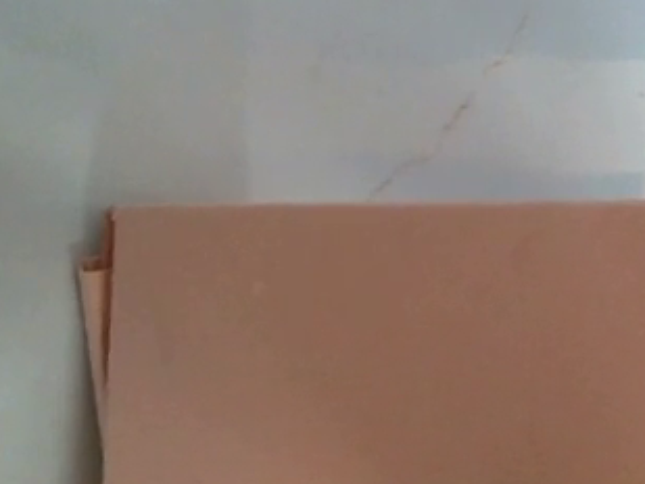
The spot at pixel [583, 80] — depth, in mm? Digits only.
302

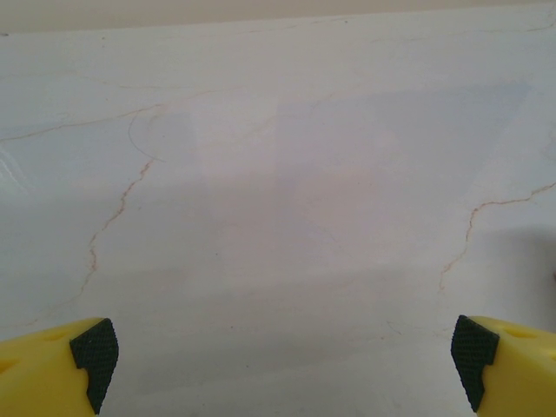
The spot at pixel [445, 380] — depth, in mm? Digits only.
145

